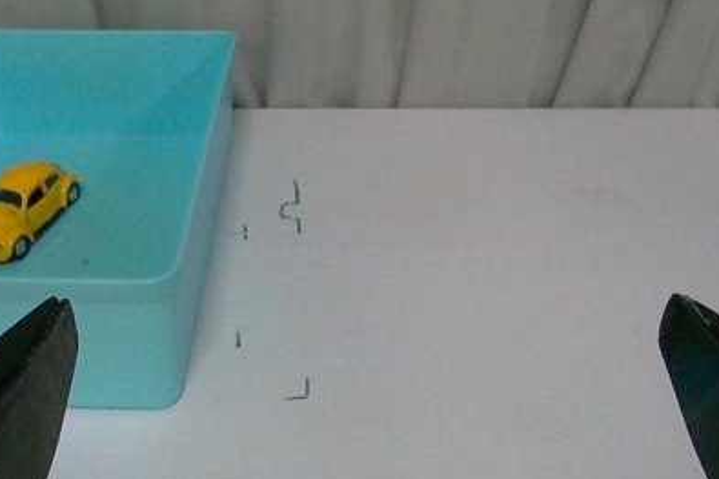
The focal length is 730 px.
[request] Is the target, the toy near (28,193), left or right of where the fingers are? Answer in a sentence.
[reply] With respect to the fingers, the toy near (28,193) is located on the left.
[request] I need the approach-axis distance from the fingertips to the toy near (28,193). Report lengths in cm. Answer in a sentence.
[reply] The remaining forward travel before the fingers are even with the toy near (28,193) is 34.0 centimeters.
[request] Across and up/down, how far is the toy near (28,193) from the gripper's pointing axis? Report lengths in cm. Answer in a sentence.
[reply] The in-plane displacement from the gripper axis to the toy near (28,193) amounts to 19.0 centimeters left and 20.6 centimeters down.
